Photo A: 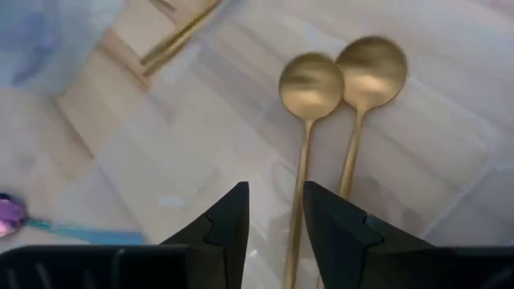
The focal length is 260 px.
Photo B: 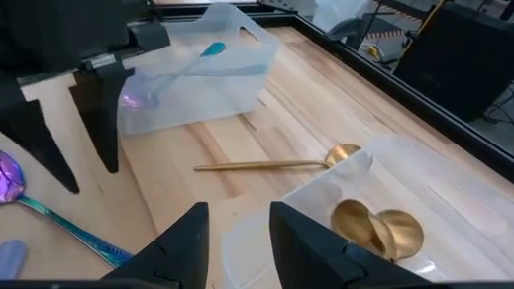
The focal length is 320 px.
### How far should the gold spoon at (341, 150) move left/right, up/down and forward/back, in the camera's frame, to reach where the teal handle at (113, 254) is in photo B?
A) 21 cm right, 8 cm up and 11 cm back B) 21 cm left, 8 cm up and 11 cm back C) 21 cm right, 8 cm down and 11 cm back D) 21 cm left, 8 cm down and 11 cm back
D)

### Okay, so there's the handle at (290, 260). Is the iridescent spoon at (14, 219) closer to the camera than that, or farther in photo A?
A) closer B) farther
B)

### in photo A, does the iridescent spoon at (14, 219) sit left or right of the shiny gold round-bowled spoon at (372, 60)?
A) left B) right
A)

